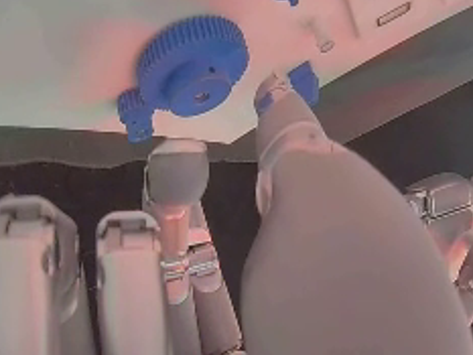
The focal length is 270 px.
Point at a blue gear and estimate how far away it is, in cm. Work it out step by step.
Pixel: (191, 65)
Opposite edges: (150, 107), (232, 25)
Apparent span = sqrt((232 - 150)^2 + (107 - 25)^2) = 116 px
Real span: about 5.7 cm
Distance from the camera = focal length * real span / apparent span = 270 * 5.7 / 116 = 13.3 cm
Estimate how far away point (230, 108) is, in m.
0.22
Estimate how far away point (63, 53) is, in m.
0.10
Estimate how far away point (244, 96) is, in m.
0.21
